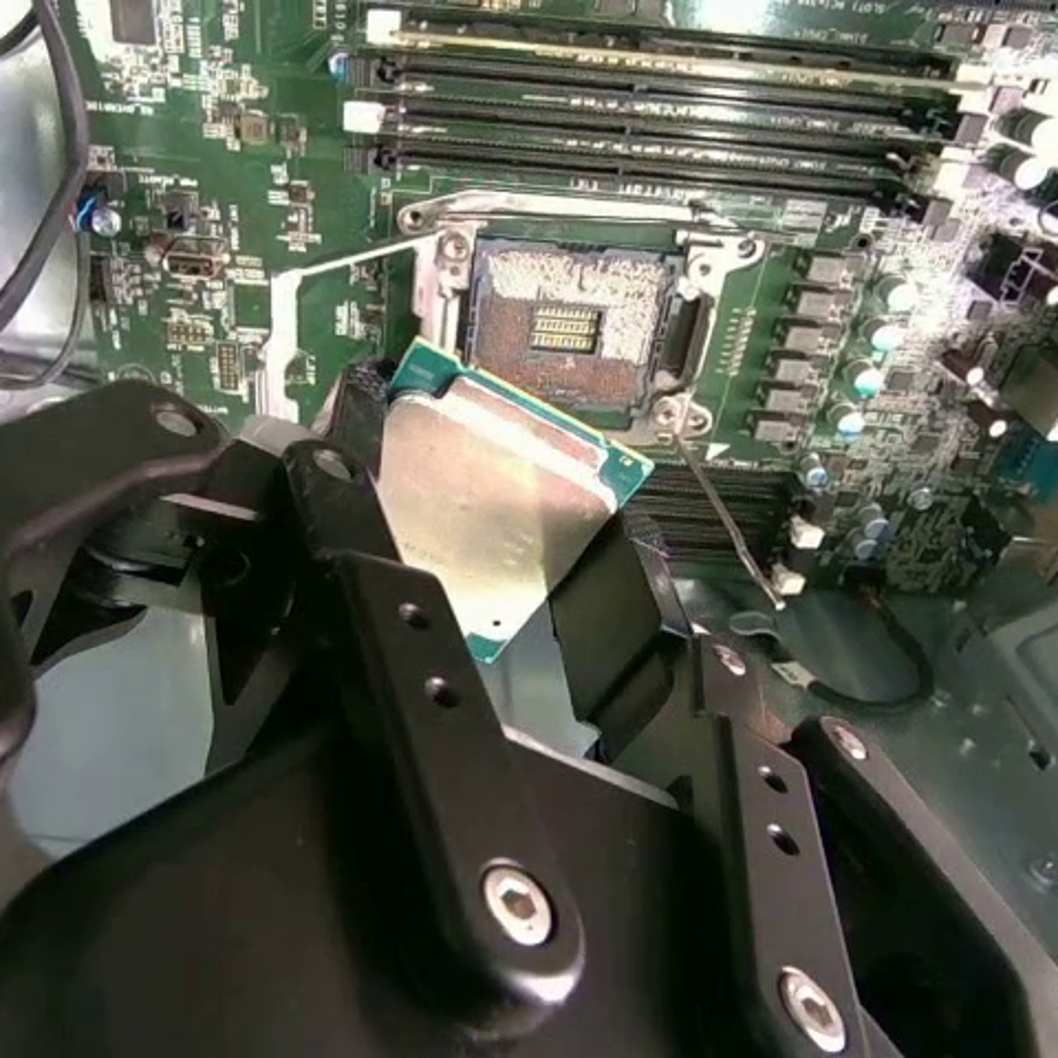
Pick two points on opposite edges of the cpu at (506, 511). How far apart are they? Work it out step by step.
Real span ≈ 4.3 cm
Opposite edges: (388, 411), (571, 566)
Apparent span = √((571 - 388)² + (566 - 411)²) = 240 px
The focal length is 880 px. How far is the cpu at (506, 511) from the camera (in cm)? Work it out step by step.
Depth = focal length · real span / apparent span = 880 · 4.3 / 240 = 15.8 cm
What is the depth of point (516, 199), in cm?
23.7
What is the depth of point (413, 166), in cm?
23.5
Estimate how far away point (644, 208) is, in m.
0.238
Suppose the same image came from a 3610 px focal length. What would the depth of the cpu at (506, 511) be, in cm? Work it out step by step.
Depth = focal length · real span / apparent span = 3610 · 4.3 / 240 = 64.7 cm
